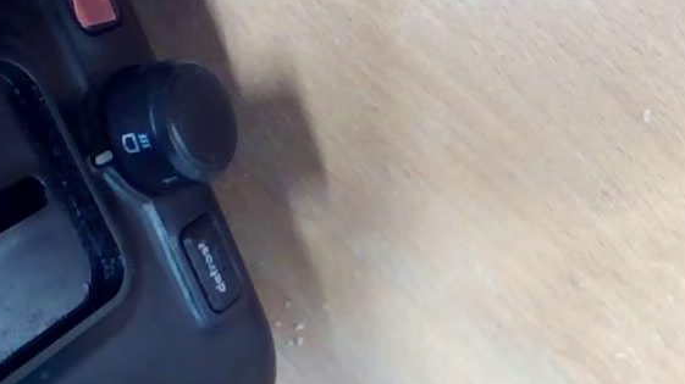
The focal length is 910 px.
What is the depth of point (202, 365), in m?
0.280
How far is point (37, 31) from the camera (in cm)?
23.3
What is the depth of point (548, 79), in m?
0.266
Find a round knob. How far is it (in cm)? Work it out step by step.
Pixel: (165, 99)
Edges: (110, 137), (234, 114)
Size in the image = √((234 − 110)² + (137 − 114)²) = 126 px
Physical size ≈ 3.6 cm
Depth = focal length × physical size / size in the image = 910 × 3.6 / 126 = 26.0 cm
